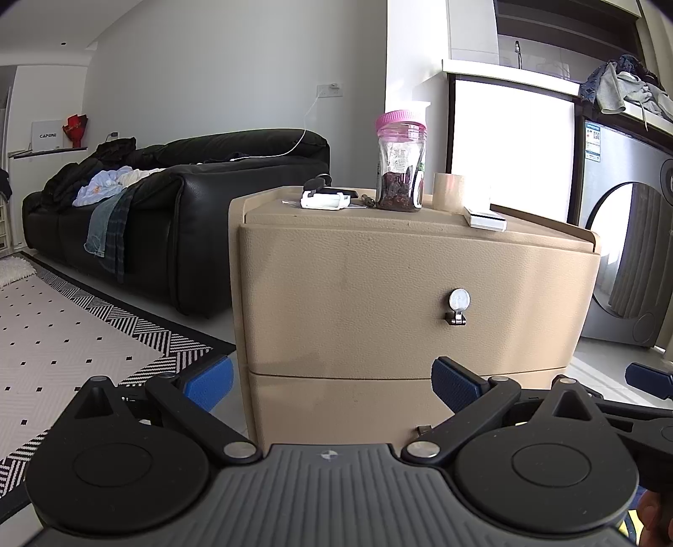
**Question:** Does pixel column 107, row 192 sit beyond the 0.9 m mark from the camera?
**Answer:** Yep.

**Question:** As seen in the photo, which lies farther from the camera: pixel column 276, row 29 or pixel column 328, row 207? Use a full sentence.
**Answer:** Between pixel column 276, row 29 and pixel column 328, row 207, the object deeper in the scene is pixel column 276, row 29.

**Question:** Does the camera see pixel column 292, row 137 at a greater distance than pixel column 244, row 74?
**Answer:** Nope.

